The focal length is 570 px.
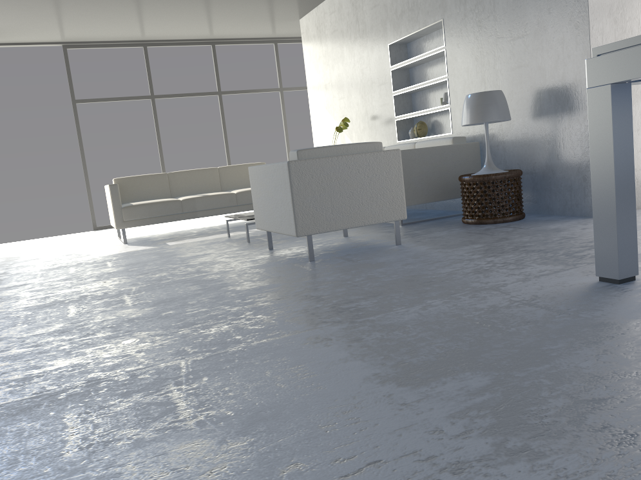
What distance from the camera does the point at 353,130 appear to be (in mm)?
6764

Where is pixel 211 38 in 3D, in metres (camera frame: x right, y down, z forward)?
(-1.56, -2.89, 8.20)

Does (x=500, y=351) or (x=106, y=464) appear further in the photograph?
(x=500, y=351)

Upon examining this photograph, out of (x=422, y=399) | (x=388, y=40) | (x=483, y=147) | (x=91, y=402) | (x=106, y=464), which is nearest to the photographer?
(x=106, y=464)

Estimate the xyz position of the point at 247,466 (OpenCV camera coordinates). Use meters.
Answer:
(-0.14, 0.44, 1.09)

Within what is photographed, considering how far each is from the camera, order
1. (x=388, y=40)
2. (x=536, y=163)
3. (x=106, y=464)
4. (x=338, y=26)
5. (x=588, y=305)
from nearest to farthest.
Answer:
(x=106, y=464)
(x=588, y=305)
(x=536, y=163)
(x=388, y=40)
(x=338, y=26)

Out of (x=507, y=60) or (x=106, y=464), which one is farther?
(x=507, y=60)

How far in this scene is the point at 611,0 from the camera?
12.1 feet

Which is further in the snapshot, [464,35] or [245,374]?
[464,35]

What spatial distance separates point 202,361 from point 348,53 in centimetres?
551

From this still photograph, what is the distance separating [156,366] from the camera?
5.76ft

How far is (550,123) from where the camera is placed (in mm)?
4035

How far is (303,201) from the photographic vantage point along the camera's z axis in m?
3.28

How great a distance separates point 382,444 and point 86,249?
4948 mm

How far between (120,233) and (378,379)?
6095 mm

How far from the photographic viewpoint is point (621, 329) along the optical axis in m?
1.61

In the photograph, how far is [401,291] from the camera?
2.35 metres

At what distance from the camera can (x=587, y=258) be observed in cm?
257

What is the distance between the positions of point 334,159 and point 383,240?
31.1 inches

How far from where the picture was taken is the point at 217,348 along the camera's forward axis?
6.13 feet

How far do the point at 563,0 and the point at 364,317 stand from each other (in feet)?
9.62

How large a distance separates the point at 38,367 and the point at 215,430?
93 cm

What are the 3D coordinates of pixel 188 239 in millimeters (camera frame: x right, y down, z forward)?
(-1244, -9, 5381)
